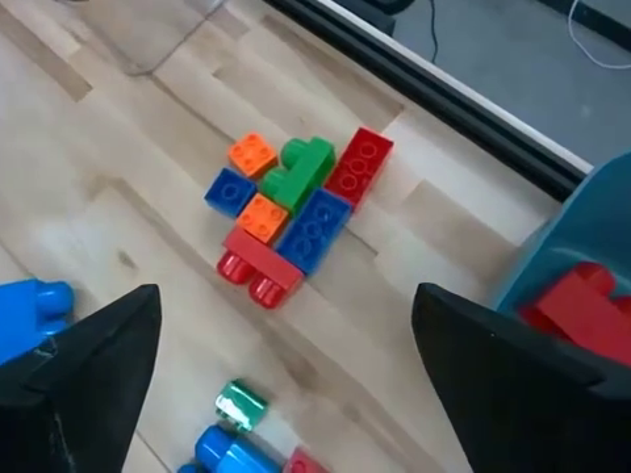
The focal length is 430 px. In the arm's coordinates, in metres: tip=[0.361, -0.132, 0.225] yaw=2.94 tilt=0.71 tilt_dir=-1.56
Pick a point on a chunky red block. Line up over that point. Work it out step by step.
Chunky red block: pixel (583, 313)
Spot straight below the gripper: (323, 356)
Gap right in the picture ≈ 0.171 m
Gap up in the picture ≈ 0.024 m
Picture right, in the arm's axes = (cos(yaw), sin(yaw)) = (cos(2.94), sin(2.94)) = (-0.980, 0.200)
Picture up, in the arm's axes = (-sin(yaw), cos(yaw)) = (-0.200, -0.980)
Move = gap right × picture right + gap up × picture up = 0.171 × (-0.980, 0.200) + 0.024 × (-0.200, -0.980) = (-0.172, 0.011) m
New position = tip + move = (0.361, -0.132) + (-0.172, 0.011) = (0.189, -0.121) m
Distance to move = √((-0.172)² + 0.011²) = 0.172 m
Lined up before the move (within 0.02 m)? 0.172 ≥ 0.02, so no
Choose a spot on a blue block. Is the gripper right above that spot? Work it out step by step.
Blue block: pixel (312, 234)
Spot straight below the gripper: (323, 356)
Gap right in the picture ≈ -0.004 m
Gap up in the picture ≈ 0.091 m
Picture right, in the arm's axes = (cos(yaw), sin(yaw)) = (cos(2.94), sin(2.94)) = (-0.980, 0.200)
Picture up, in the arm's axes = (-sin(yaw), cos(yaw)) = (-0.200, -0.980)
Move = gap right × picture right + gap up × picture up = -0.004 × (-0.980, 0.200) + 0.091 × (-0.200, -0.980) = (-0.014, -0.090) m
New position = tip + move = (0.361, -0.132) + (-0.014, -0.090) = (0.347, -0.222) m
Distance to move = √((-0.014)² + (-0.090)²) = 0.091 m
Lined up (within 0.02 m)? 0.091 ≥ 0.02, so no
